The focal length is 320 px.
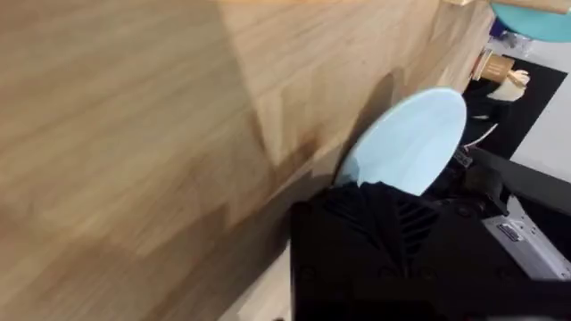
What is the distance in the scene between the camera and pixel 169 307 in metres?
0.102

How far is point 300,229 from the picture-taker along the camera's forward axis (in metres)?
0.149

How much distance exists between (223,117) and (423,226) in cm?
11.3

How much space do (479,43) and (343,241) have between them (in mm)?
701

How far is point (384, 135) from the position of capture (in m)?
0.185

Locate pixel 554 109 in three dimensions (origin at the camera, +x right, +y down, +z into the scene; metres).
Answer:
(1.601, -0.321, 1.915)

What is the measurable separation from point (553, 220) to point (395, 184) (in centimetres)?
227.8

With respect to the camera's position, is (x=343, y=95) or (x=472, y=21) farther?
(x=472, y=21)

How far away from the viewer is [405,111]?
181 mm

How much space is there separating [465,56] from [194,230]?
585 millimetres

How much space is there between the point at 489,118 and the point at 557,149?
78.1 centimetres

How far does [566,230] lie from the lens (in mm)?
1881

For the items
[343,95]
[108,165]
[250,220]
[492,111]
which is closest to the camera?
[108,165]

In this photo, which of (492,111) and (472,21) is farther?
(492,111)

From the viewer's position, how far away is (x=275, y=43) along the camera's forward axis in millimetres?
88

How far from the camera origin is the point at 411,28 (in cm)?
19.5

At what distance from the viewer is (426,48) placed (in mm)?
255

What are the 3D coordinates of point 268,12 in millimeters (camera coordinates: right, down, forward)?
(-4, -37, 80)

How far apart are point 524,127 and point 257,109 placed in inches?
95.65

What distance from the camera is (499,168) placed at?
206.9 centimetres

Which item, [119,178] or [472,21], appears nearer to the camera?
[119,178]

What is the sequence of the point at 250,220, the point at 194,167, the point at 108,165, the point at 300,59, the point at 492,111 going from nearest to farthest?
1. the point at 108,165
2. the point at 194,167
3. the point at 300,59
4. the point at 250,220
5. the point at 492,111

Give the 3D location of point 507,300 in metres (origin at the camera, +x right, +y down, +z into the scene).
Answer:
(0.071, 0.043, 0.102)
